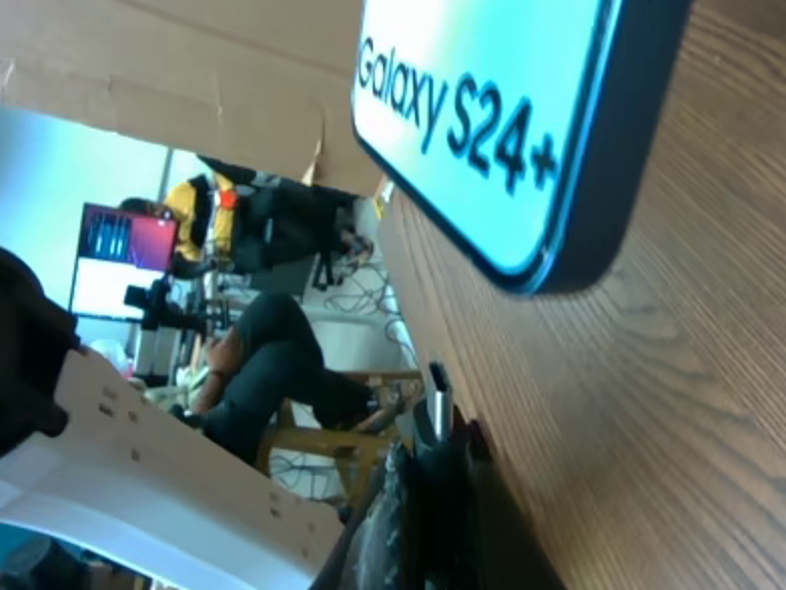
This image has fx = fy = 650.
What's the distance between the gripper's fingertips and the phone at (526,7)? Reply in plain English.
Straight-line range from the fingertips to the phone at (526,7): 6.8 cm.

